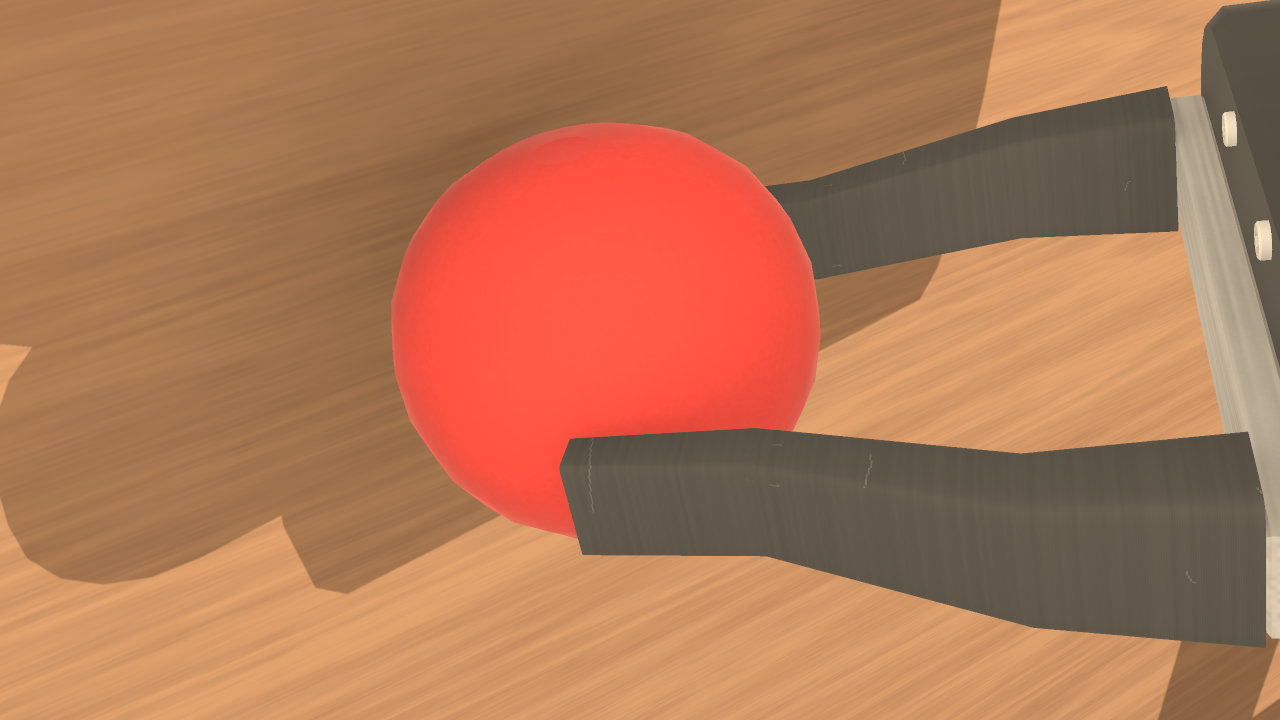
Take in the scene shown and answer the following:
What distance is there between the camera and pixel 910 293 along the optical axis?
1.161 ft

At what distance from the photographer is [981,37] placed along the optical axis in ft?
1.068

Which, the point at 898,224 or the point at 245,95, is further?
the point at 898,224

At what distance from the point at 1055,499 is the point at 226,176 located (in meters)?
0.130

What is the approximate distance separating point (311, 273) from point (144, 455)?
0.039 m

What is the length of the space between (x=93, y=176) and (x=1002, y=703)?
349 mm

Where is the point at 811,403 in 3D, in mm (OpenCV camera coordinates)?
(38, 10, 351)

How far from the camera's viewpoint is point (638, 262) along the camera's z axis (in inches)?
8.34

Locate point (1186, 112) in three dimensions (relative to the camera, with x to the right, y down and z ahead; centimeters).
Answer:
(9.0, -4.1, 26.2)

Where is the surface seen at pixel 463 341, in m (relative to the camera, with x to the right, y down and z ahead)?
(-0.024, -0.003, 0.216)

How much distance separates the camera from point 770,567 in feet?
1.223

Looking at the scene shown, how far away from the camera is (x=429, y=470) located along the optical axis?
11.42 inches

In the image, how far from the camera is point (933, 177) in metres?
0.261

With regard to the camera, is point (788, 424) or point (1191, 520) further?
point (788, 424)

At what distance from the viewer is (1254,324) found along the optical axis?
20.4 cm

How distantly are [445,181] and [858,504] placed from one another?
10.2 centimetres

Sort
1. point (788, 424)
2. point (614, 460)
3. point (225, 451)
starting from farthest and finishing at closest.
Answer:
point (225, 451)
point (788, 424)
point (614, 460)

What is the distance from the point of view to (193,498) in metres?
0.260

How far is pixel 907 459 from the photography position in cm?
19.2

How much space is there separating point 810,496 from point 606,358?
0.111ft

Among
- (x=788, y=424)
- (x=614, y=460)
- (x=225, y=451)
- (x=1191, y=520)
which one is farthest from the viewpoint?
(x=225, y=451)

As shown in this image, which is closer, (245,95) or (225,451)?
(245,95)

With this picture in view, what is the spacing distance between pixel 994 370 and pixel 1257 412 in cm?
20.3
